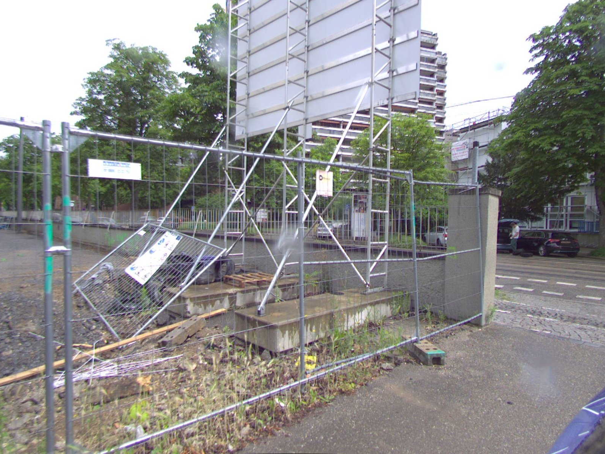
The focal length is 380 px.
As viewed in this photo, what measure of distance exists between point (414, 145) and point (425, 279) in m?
24.7

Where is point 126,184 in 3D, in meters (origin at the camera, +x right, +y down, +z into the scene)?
(-12.38, -2.92, 26.07)

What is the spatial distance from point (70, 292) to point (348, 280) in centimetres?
533

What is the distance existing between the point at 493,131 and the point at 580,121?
59.2 ft

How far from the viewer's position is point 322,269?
773 cm

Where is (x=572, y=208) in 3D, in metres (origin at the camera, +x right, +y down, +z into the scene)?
(22.72, -1.51, 32.25)

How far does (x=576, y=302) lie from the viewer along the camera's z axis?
844cm

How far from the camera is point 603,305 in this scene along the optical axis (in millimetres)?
8427

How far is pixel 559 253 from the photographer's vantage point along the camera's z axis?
2274 centimetres

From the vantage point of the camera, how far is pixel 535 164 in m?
22.8

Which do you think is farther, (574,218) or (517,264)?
(574,218)

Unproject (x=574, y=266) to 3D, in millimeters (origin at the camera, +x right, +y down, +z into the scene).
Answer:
(10720, 1515, 15115)

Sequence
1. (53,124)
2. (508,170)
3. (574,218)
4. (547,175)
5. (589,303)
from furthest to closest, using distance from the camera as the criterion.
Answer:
1. (574,218)
2. (508,170)
3. (547,175)
4. (589,303)
5. (53,124)

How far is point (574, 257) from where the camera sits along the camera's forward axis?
2021 centimetres

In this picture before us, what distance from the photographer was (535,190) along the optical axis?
26.6 meters

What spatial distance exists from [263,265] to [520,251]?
693 inches

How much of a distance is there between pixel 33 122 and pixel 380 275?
5.67m

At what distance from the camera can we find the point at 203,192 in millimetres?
63836

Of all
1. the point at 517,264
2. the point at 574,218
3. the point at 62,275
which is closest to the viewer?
the point at 62,275

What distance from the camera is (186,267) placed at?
6.00m

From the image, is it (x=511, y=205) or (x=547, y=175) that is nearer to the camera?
(x=547, y=175)

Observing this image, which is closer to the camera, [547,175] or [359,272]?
[359,272]

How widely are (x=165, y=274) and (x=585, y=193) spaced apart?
35.5m
